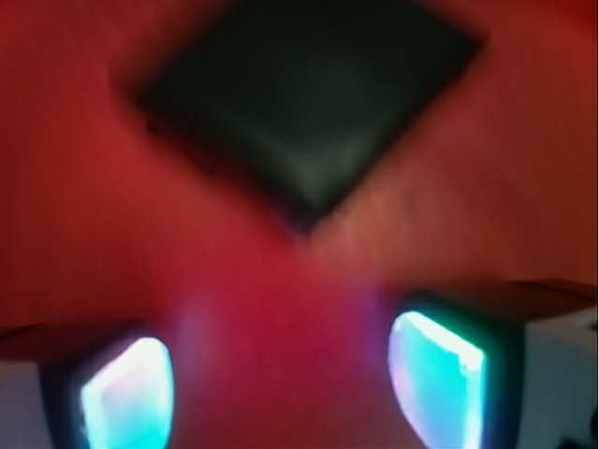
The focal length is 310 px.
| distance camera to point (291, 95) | 7.4 cm |
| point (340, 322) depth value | 8.6 cm |
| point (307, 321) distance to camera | 8.6 cm |
